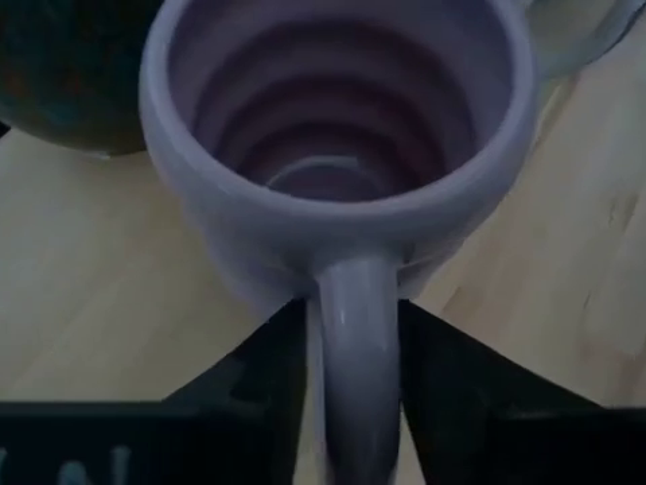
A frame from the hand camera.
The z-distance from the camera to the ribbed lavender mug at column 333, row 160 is 16.6 cm.
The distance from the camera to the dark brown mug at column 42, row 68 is 11.8 cm.
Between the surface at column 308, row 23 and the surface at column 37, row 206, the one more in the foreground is the surface at column 308, row 23.
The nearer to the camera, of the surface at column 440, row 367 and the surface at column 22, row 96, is the surface at column 440, row 367.
